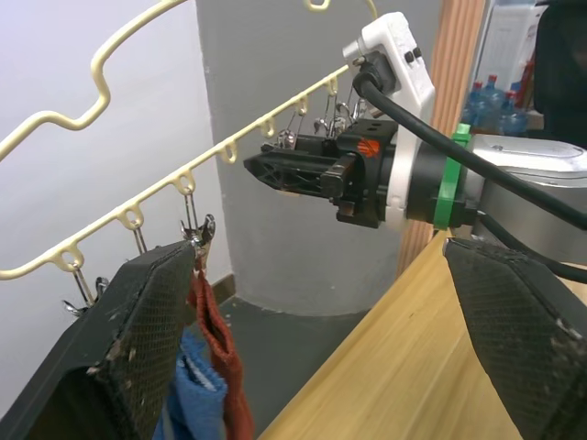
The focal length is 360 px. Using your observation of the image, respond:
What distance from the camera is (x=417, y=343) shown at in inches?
15.44

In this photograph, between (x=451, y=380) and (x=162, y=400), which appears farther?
(x=451, y=380)

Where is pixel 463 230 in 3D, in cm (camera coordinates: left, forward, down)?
(-9.3, 19.6, 0.6)

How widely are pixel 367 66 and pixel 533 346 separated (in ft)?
0.43

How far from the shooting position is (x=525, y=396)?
2.74 inches

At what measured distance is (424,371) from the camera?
36.3cm

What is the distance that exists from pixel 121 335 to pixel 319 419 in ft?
1.04

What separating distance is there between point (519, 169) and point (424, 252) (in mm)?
373

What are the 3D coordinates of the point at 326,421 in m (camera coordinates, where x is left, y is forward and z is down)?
(-0.030, 0.326, 0.184)

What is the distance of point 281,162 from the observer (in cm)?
22.4

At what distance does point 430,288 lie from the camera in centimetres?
46.5

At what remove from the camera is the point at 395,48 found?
168 millimetres

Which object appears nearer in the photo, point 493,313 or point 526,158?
point 493,313

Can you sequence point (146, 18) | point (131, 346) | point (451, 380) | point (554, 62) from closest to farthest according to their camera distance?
point (131, 346) → point (146, 18) → point (451, 380) → point (554, 62)

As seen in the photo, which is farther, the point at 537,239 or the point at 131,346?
the point at 537,239

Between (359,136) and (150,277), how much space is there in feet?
0.51

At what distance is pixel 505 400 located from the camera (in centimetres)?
7.6

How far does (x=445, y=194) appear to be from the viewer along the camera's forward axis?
0.18 metres

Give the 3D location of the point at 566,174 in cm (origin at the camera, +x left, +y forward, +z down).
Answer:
(-12.8, 16.8, -2.1)

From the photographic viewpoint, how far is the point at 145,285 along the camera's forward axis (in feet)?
0.23

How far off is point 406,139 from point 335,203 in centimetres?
5.4

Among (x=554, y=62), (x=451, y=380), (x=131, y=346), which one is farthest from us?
(x=554, y=62)

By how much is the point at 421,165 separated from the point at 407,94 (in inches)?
1.46
